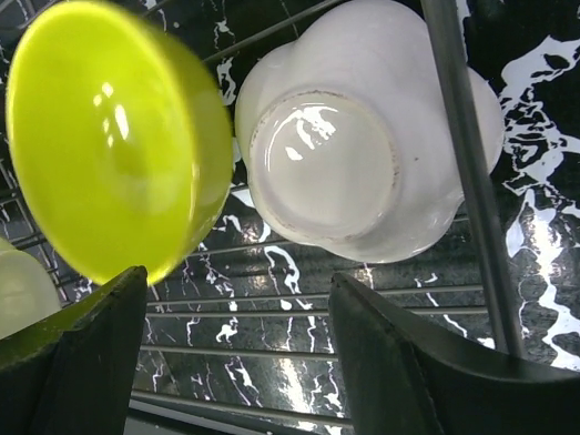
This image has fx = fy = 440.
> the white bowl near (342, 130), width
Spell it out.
seven centimetres
